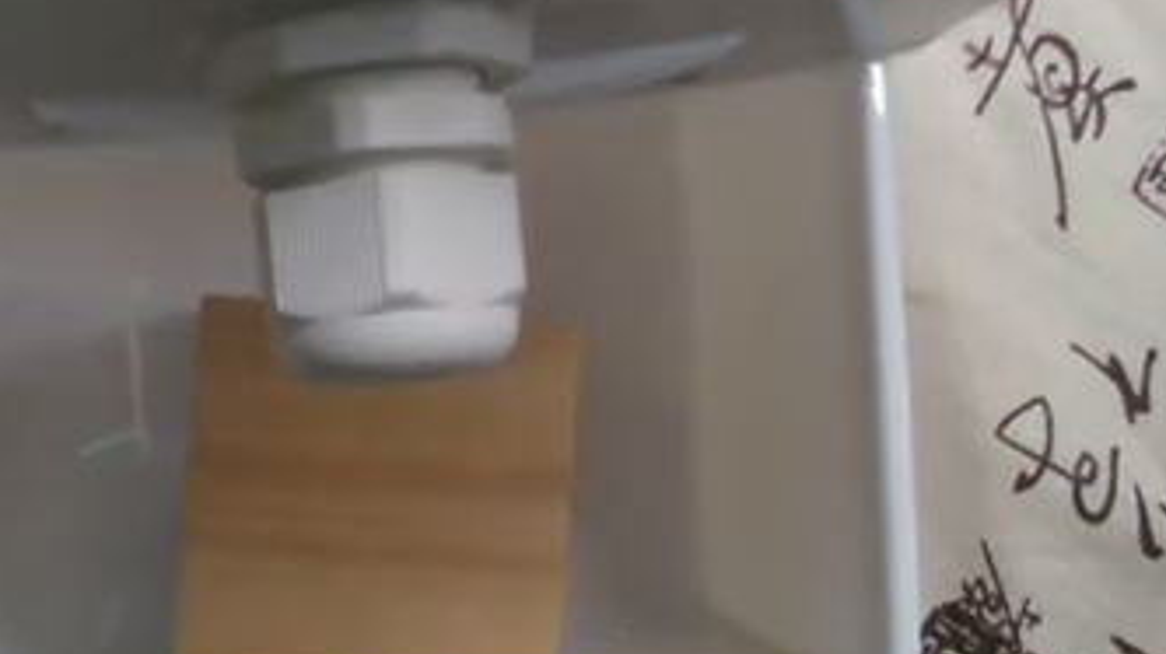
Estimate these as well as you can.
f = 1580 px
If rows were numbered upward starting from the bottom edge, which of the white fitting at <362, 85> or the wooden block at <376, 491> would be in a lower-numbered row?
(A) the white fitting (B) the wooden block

(B) the wooden block

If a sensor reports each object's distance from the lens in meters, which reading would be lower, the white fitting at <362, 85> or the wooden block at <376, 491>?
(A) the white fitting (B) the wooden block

(A) the white fitting

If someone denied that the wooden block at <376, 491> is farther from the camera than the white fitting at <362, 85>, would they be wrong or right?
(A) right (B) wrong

(B) wrong

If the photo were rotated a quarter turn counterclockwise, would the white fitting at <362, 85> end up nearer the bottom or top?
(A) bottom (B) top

(A) bottom

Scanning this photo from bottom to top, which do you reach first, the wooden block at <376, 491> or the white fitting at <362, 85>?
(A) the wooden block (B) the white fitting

(A) the wooden block

